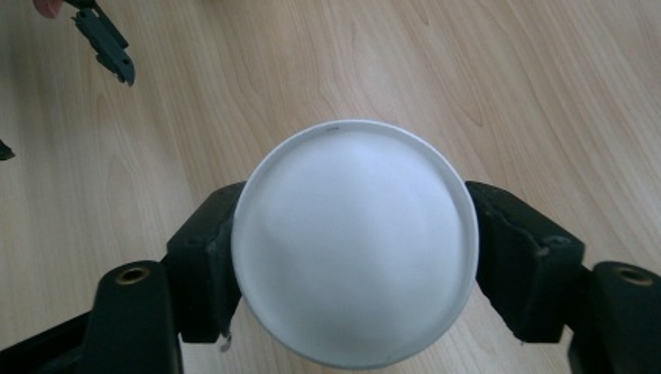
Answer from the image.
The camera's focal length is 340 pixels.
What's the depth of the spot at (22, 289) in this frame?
25.8 cm.
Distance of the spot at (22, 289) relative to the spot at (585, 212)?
42.4 cm.
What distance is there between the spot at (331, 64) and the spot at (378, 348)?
24.9 cm.
